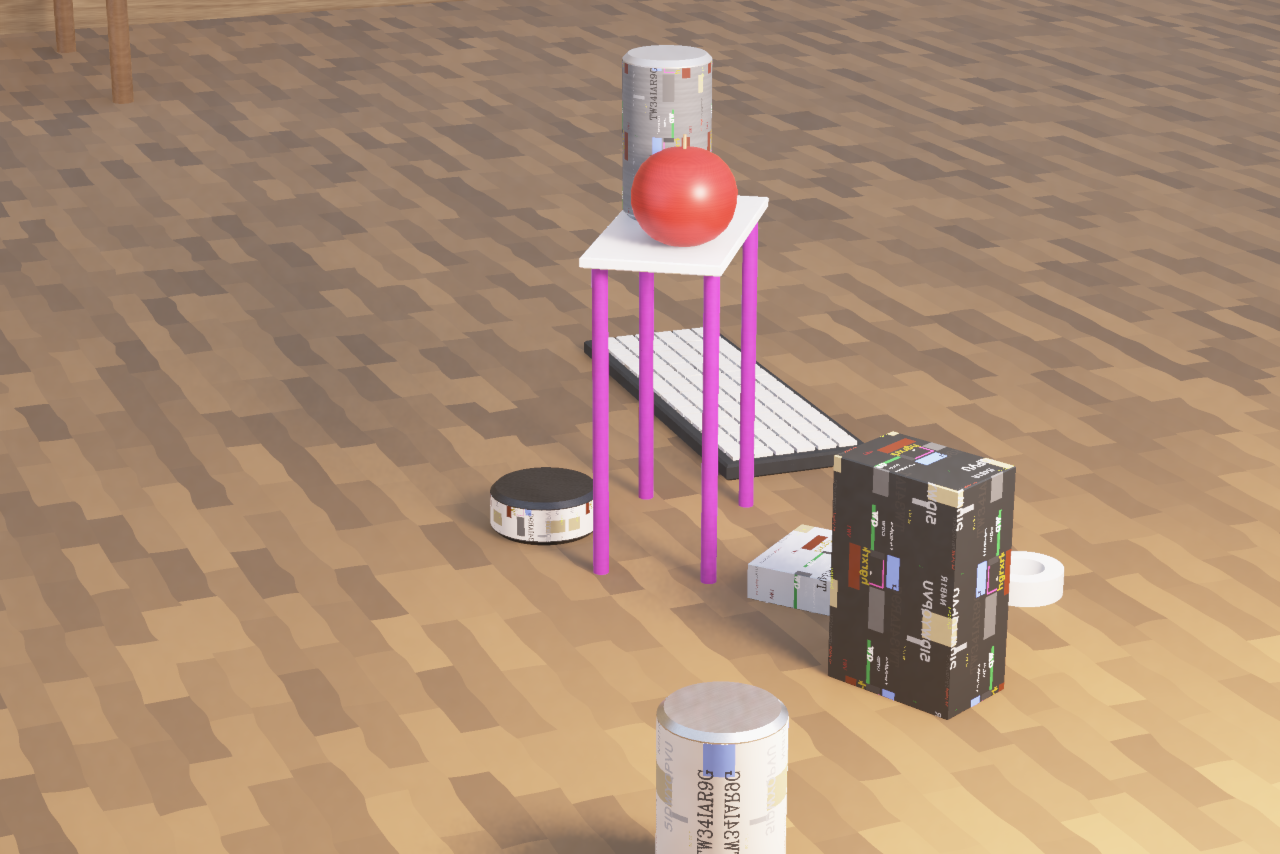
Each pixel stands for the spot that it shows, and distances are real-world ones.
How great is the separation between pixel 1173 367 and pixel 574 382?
0.56 m

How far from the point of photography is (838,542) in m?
1.67

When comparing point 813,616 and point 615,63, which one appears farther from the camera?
point 615,63

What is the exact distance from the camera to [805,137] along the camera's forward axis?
126.82 inches

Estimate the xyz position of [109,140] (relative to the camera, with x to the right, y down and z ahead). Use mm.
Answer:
(-671, -362, 3201)

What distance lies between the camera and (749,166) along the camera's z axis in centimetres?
307.5

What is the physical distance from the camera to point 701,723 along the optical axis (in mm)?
1396

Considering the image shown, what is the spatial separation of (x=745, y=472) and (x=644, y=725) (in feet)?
1.30

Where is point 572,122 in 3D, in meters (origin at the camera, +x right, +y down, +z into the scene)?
(-0.088, -0.397, 3.301)

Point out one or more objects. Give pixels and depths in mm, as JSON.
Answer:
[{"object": "can", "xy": [542, 506], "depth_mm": 1917}, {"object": "box", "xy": [920, 573], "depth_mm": 1632}]

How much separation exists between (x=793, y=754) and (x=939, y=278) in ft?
3.60

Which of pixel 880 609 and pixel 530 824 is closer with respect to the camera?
pixel 530 824

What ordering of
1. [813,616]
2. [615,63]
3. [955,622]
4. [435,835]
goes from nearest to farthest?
[435,835], [955,622], [813,616], [615,63]

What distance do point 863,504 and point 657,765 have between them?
30.1 cm

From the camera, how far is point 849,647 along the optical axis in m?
1.69

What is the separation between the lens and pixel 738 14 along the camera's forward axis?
403.3 centimetres

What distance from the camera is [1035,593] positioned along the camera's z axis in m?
1.82

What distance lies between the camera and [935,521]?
161.2 centimetres
